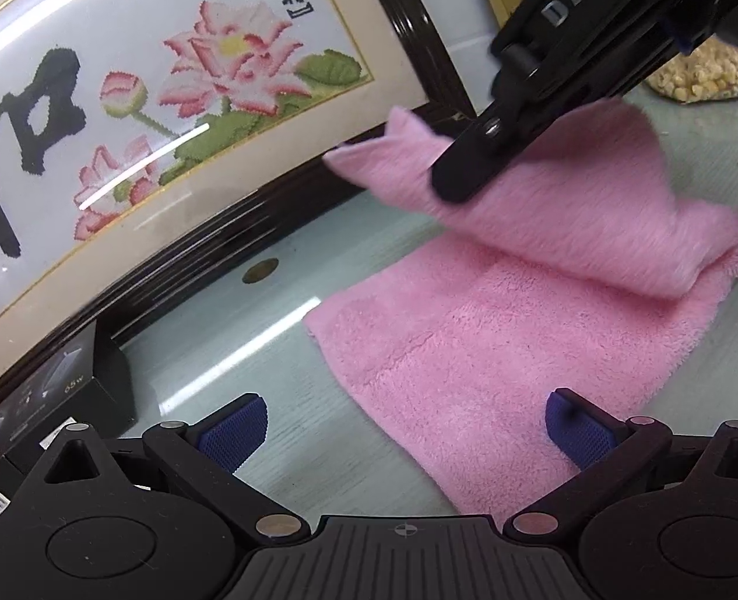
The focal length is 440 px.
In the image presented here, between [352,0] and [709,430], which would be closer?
[709,430]

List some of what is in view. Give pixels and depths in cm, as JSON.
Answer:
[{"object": "towel", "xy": [485, 354], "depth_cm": 18.8}]

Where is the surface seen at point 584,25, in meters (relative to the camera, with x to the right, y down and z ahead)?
(0.041, -0.055, 0.066)

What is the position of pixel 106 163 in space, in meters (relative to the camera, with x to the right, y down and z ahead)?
(-0.238, -0.120, 0.326)

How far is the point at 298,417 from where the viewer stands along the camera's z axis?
21.3 centimetres

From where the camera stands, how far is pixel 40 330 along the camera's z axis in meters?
0.328

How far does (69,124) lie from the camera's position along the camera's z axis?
0.303 metres

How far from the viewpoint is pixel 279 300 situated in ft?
1.026

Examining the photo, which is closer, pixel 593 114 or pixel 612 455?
pixel 612 455

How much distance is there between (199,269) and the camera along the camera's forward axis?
0.374m

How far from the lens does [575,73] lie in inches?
3.33

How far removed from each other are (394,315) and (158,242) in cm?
24.8

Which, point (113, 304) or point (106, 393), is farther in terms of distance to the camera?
point (113, 304)

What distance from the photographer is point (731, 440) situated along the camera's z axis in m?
0.066

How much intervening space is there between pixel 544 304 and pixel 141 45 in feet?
1.296

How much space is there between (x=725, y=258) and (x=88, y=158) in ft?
1.530

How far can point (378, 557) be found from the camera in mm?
52

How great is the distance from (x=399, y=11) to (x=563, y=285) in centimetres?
35.1
